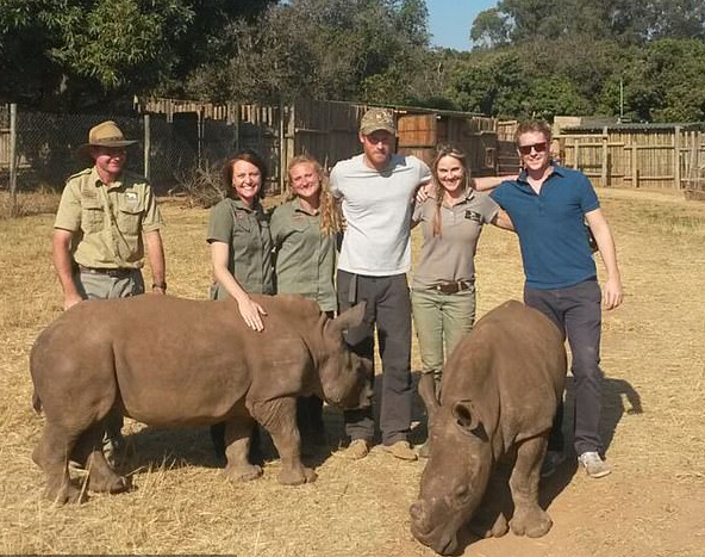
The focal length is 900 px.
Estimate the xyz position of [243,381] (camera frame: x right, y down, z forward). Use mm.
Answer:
(-660, 621, 5434)

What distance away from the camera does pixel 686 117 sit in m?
49.3

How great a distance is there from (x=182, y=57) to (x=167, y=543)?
19.7 metres

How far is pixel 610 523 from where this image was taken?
5.12 meters

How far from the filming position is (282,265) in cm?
608

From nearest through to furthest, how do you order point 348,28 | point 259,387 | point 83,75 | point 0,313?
point 259,387, point 0,313, point 83,75, point 348,28

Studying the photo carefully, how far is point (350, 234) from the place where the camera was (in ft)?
19.8

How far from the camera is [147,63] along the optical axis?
19818 mm

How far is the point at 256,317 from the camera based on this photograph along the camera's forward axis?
18.0 feet

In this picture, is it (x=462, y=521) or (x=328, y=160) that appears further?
(x=328, y=160)

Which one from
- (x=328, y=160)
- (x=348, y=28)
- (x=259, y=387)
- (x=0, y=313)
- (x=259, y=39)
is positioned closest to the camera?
(x=259, y=387)

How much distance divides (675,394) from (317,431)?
3221mm

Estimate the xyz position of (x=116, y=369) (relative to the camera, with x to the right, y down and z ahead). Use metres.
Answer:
(-1.35, 0.52, 5.10)

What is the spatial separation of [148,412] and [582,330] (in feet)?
8.98

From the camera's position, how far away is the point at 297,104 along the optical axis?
24.1 metres

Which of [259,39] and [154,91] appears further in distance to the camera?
[259,39]

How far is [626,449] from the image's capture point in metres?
6.35

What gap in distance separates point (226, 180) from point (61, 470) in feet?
6.86

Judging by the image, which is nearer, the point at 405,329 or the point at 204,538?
the point at 204,538

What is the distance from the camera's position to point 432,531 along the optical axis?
4.51m

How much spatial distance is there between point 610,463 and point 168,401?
2.98 metres

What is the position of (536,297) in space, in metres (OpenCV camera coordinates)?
(1.20, 0.12, 5.87)

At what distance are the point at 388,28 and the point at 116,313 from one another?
5578cm
